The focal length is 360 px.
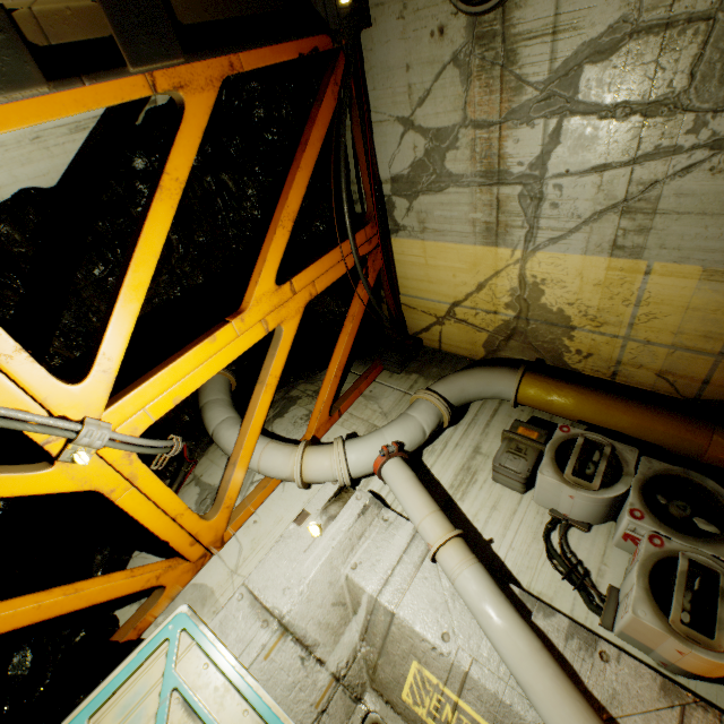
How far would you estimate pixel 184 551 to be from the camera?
429 cm

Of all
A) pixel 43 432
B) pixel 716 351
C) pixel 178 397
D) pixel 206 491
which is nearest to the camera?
pixel 43 432

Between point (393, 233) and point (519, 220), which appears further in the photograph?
point (393, 233)

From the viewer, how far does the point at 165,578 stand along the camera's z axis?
13.7 feet

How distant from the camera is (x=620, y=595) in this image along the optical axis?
3.42 m

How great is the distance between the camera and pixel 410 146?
466 cm

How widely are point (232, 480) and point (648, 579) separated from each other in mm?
4344

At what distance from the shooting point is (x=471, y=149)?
424 cm

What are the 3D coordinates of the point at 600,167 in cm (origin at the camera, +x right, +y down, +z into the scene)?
(238, -194, 362)

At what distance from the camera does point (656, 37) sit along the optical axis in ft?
9.49

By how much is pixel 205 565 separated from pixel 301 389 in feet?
10.2

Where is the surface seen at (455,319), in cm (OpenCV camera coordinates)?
(155, -71, 602)

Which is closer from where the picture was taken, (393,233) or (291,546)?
(291,546)

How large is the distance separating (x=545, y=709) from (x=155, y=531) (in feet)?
12.7

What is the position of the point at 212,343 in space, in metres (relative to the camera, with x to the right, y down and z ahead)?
(-1.59, -0.20, 3.83)

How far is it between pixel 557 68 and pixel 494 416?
409 cm

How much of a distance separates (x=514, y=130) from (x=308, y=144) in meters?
2.24

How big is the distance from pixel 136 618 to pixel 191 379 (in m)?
2.86

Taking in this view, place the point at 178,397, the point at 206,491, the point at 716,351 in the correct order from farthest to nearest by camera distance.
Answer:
the point at 206,491 > the point at 716,351 > the point at 178,397

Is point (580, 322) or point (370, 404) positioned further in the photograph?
point (370, 404)

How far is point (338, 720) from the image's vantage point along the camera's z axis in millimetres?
3408

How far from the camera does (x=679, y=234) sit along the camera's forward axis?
11.7 feet

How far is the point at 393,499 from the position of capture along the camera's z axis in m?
4.75
